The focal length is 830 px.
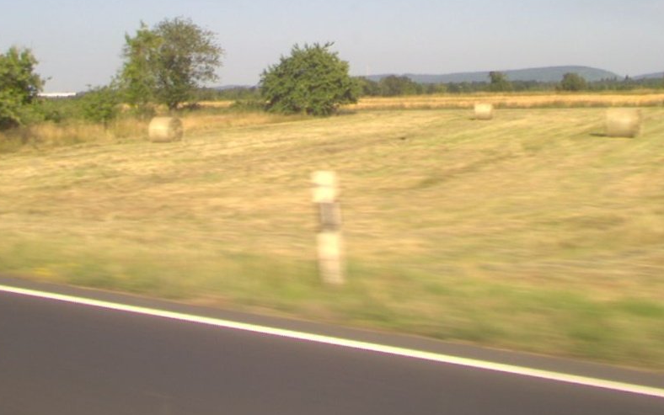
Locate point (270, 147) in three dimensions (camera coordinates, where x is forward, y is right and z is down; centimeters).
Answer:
(3779, -287, -266)

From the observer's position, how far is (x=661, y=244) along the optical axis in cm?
1188

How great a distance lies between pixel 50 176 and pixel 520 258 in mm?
17609

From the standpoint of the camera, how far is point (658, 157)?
1102 inches

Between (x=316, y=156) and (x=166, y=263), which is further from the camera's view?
(x=316, y=156)

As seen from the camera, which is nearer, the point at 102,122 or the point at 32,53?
the point at 32,53

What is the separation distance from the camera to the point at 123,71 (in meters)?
53.3

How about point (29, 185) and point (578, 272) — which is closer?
point (578, 272)

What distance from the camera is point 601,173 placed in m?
23.0

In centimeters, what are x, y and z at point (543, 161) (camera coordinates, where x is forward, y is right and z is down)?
(2735, 686, -150)

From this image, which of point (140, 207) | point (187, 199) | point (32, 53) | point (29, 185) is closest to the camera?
point (140, 207)

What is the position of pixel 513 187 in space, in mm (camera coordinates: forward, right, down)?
(19823, 4243, -481)

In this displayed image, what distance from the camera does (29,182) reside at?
76.2 feet

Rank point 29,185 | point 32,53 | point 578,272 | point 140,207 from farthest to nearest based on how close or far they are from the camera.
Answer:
point 32,53
point 29,185
point 140,207
point 578,272

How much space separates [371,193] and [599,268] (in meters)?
9.63

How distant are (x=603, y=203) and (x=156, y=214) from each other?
904cm

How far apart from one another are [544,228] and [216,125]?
4891 centimetres

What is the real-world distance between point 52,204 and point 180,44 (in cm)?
5275

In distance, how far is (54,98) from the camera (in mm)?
51720

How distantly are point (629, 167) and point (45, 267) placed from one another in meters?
20.7

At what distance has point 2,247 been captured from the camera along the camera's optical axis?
9.38m

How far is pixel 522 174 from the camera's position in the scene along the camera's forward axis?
2257cm

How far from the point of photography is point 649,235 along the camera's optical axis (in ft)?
39.9
